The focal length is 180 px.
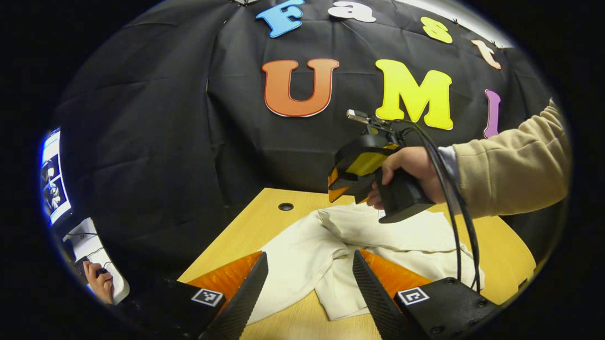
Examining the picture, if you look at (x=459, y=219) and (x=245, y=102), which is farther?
(x=245, y=102)

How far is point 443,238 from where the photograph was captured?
0.343 m

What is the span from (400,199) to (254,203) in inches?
21.81

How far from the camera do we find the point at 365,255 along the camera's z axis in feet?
0.399

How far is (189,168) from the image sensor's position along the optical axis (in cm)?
67.3

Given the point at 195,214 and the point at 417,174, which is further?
the point at 195,214

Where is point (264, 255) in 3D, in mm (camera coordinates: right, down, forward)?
(-33, 79, 127)

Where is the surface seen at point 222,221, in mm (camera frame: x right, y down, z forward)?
(-437, 307, 845)

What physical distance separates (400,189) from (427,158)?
56 millimetres

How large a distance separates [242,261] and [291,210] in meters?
0.491

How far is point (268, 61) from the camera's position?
2.011ft

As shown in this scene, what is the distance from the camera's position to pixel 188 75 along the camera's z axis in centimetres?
54.0

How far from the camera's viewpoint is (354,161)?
0.233 m

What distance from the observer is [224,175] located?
795 millimetres

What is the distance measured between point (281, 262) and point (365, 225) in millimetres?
271

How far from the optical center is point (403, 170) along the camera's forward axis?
0.644 ft

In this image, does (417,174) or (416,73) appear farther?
(416,73)
